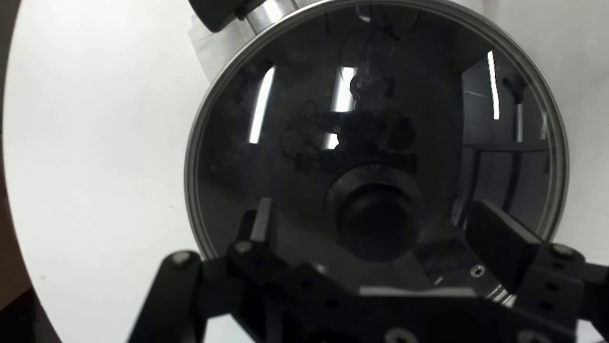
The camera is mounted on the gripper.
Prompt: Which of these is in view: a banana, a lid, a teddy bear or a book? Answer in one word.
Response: Lid

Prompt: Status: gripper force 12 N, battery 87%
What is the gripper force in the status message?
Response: 12 N

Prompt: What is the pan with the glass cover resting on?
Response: The pan is resting on a white tabletop.

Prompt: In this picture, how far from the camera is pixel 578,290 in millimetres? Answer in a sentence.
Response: Its depth is about 92 mm.

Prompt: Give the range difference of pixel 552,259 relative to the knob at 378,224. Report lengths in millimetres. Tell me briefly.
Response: Estimated -63 mm.

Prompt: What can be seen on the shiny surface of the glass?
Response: It shows bright streaks of reflected ceiling lights.

